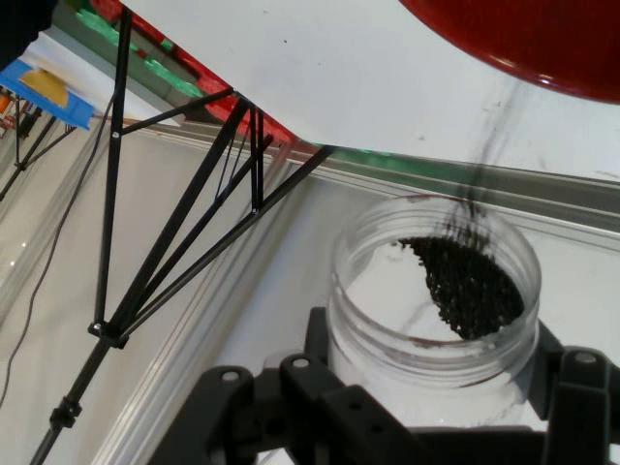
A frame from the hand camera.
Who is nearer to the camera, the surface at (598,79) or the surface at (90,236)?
The surface at (598,79).
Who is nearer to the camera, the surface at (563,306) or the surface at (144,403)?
The surface at (563,306).
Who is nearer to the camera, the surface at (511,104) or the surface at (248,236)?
The surface at (511,104).
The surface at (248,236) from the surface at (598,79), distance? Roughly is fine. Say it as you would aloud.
Ninety-five centimetres.
